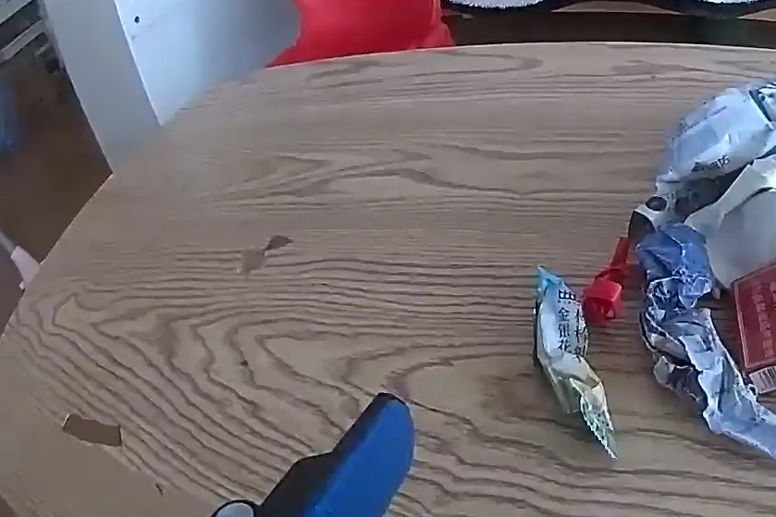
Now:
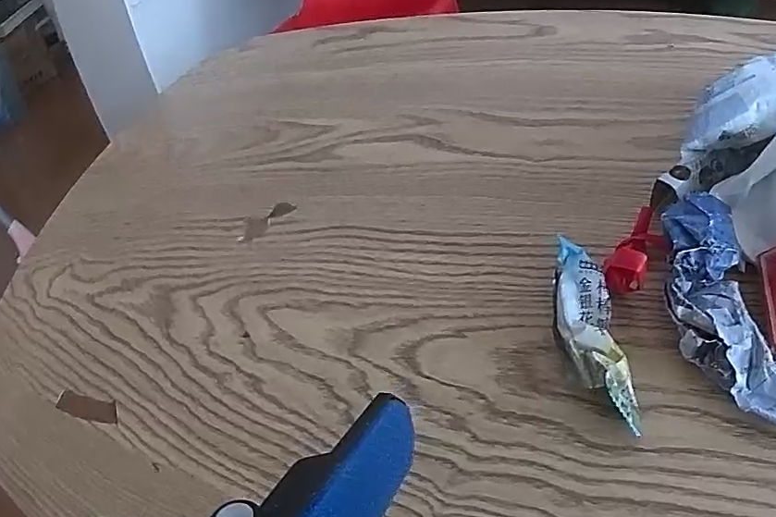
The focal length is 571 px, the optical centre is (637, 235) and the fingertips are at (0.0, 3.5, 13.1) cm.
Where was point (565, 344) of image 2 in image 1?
[544, 371]
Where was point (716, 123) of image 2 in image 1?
[689, 155]
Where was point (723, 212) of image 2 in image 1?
[697, 241]
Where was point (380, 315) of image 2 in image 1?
[372, 344]
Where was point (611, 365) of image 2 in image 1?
[587, 391]
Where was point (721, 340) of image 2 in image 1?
[693, 366]
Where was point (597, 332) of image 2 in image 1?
[575, 359]
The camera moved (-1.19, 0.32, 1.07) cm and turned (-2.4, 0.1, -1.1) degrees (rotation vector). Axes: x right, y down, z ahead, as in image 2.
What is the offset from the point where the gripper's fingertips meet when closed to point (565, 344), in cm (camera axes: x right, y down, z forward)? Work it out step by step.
In image 1: (544, 371)
Lens distortion: small
Without the rotation = (544, 371) rotated by (2.4, -0.1, 1.1) degrees = (541, 344)
Shift in x = 541 - 565 = -24 px
Pixels from centre = 541 - 637 = -96 px
Depth = (focal length × move right - pixels from centre × move ahead) / shift = (571 × (-1.19) - (-96) × 1.07) / (-24) = (-679.49 - (-102.72)) / (-24) = -576.77 / (-24) = 24.0 cm
Right of the camera = (x - centre x) × depth / focal length = (565 - 637) × 24.0 / 571 = -3.0 cm
Down from the camera = (y - centre y) × depth / focal length = (344 - 235) × 24.0 / 571 = 4.6 cm
Offset = (right, down, depth) - fingertips = (-3.0, 4.6, 24.0) - (0.0, 3.5, 13.1) = (-3.0, 1.1, 10.9) cm
Between the fingers? no
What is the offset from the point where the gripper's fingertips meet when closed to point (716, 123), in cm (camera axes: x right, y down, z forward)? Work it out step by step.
In image 1: (689, 155)
Lens distortion: small
Without the rotation = (689, 155) rotated by (2.4, -0.1, 1.1) degrees = (690, 131)
Shift in x = 690 - 716 = -26 px
Pixels from centre = 690 - 637 = 53 px
Depth = (focal length × move right - pixels from centre × move ahead) / shift = (571 × (-1.19) - 53 × 1.07) / (-26) = (-679.49 - 56.71) / (-26) = -736.2 / (-26) = 28.3 cm
Right of the camera ≈ 4.0 cm
Down from the camera ≈ -5.7 cm
Offset = (right, down, depth) - fingertips = (4.0, -5.7, 28.3) - (0.0, 3.5, 13.1) = (4.0, -9.2, 15.2) cm
Between the fingers? no
